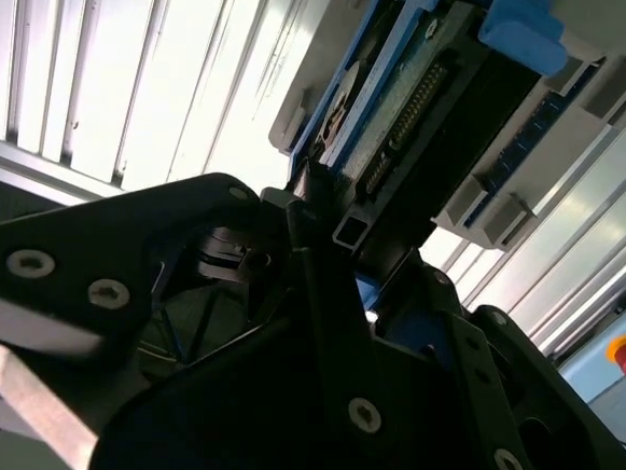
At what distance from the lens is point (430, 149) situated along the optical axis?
10.1cm

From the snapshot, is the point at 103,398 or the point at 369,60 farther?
the point at 369,60

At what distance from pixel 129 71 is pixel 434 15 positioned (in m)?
0.254

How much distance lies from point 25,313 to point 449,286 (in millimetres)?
100

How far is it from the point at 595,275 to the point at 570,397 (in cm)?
33.4

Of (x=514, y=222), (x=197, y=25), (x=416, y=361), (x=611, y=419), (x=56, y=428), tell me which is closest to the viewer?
(x=56, y=428)

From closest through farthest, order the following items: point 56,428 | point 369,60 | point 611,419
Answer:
1. point 56,428
2. point 369,60
3. point 611,419

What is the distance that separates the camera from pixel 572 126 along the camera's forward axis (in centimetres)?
29.3

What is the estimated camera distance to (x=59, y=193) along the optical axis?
347 millimetres

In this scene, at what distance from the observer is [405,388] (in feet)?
0.268

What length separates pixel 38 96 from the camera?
30.9 cm

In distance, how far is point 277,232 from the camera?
4.46 inches

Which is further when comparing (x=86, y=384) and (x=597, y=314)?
(x=597, y=314)

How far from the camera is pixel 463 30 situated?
0.090 m

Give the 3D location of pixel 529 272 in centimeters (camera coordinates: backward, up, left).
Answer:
(-37.2, -3.3, -19.1)

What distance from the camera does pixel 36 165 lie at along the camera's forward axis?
0.336 m

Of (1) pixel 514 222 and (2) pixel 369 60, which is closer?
(2) pixel 369 60

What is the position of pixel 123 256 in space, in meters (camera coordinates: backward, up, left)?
(-0.076, -0.004, 0.034)

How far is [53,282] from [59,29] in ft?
0.959

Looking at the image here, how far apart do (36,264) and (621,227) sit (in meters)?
0.407

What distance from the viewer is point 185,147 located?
32.6cm

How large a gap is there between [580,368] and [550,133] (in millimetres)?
229

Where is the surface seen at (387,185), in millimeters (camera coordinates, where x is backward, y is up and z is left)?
(-109, 13, -19)
